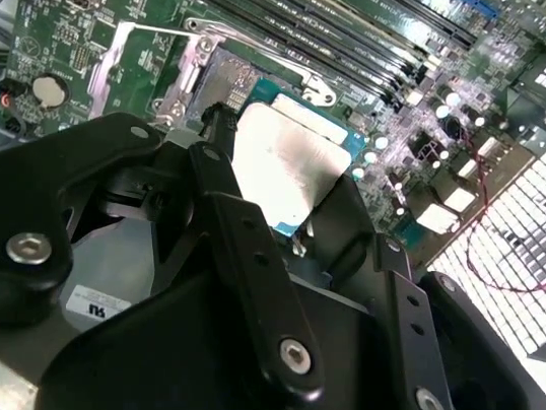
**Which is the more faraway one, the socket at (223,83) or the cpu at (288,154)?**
The socket.

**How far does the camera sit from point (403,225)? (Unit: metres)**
0.311 m.

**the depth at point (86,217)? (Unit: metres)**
0.099 m.

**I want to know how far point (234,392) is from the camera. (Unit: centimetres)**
6.4 cm.

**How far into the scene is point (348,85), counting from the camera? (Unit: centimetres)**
25.1 cm.

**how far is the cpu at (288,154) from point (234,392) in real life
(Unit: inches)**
3.8 in.

